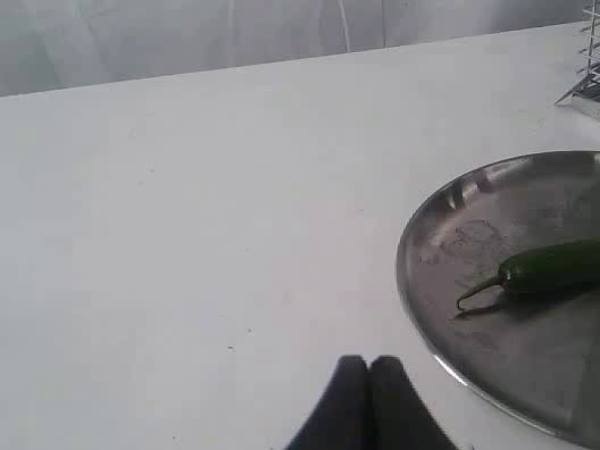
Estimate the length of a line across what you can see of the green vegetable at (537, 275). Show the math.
Real span ~ 2.6 cm
Endpoints: (533, 249), (541, 291)
Apparent span = sqrt((541 - 533)**2 + (291 - 249)**2) = 43 px
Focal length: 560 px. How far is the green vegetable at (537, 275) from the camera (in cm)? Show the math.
Distance = focal length * real span / apparent span = 560 * 2.6 / 43 = 33.9 cm
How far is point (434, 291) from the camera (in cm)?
34.1
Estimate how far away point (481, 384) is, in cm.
28.1
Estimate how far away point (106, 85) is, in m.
0.705
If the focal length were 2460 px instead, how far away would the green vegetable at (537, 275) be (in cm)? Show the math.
Distance = focal length * real span / apparent span = 2460 * 2.6 / 43 = 148.7 cm
